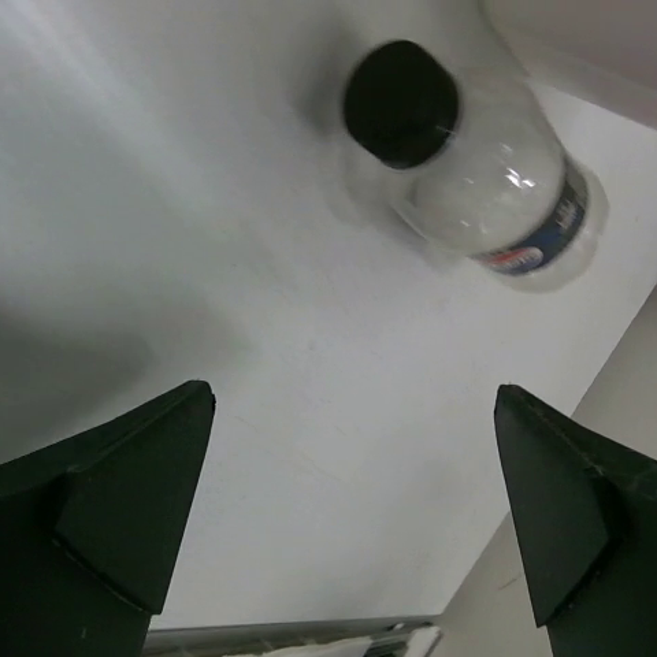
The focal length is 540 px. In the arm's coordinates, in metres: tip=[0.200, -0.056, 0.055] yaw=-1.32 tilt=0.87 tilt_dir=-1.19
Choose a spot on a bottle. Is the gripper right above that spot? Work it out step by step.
Bottle: pixel (485, 181)
Spot straight below the gripper: (235, 313)
Error right in the image ~ 0.067 m
Error up in the image ~ 0.035 m
Image right, in the arm's axes = (cos(yaw), sin(yaw)) = (cos(-1.32), sin(-1.32)) = (0.248, -0.969)
Image up, in the arm's axes = (-sin(yaw), cos(yaw)) = (0.969, 0.248)
Move = error right * image right + error up * image up = 0.067 * (0.248, -0.969) + 0.035 * (0.969, 0.248) = (0.051, -0.056) m
New position = tip + move = (0.200, -0.056) + (0.051, -0.056) = (0.251, -0.112) m
Distance to move = sqrt(0.051**2 + (-0.056)**2) = 0.076 m
Lined up (within 0.02 m)? 0.076 >= 0.02, so no
